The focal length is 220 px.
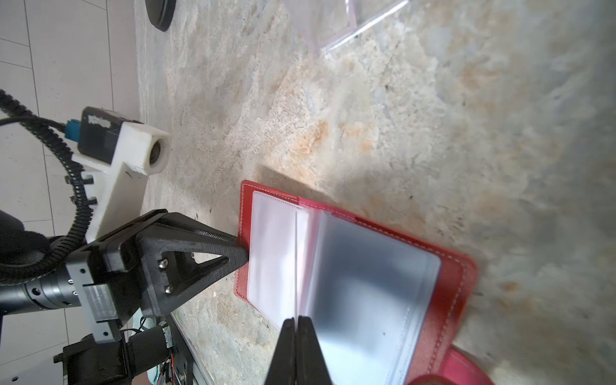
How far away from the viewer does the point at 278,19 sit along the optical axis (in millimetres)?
164

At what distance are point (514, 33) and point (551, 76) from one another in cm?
2.0

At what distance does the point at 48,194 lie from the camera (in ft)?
1.632

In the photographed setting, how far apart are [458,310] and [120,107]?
0.746 metres

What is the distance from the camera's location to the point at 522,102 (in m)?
0.079

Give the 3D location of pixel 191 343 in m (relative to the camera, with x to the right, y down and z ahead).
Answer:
(-0.180, 0.214, 0.368)

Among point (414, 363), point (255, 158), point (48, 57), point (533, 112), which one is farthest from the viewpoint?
point (48, 57)

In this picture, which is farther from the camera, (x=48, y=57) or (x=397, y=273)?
(x=48, y=57)

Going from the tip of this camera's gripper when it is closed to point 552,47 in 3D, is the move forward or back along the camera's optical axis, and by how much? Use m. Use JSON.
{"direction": "back", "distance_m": 0.021}

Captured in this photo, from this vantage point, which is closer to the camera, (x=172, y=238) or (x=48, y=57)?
(x=172, y=238)

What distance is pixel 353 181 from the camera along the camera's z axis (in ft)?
0.427

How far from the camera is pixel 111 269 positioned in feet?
0.502

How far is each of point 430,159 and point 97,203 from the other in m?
0.224

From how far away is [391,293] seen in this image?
0.113 meters

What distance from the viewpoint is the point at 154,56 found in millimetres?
403

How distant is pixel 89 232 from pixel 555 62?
0.266 metres

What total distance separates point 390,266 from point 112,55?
2.444 ft

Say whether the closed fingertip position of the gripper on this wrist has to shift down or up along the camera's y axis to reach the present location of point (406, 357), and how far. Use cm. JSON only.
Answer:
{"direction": "down", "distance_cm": 1.9}

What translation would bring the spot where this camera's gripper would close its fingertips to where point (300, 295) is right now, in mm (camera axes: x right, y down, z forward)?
(3, 10, 66)

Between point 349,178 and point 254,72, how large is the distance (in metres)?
0.132

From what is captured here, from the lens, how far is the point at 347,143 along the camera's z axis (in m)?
0.131

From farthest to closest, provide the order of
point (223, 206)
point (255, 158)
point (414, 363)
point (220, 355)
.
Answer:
point (220, 355), point (223, 206), point (255, 158), point (414, 363)

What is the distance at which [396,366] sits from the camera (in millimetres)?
112

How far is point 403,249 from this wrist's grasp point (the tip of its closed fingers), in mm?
64

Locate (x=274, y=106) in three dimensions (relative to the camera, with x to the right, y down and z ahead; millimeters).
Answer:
(-18, -77, 175)

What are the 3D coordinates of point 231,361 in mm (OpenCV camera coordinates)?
(-79, 174, 264)

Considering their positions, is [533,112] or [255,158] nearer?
[533,112]
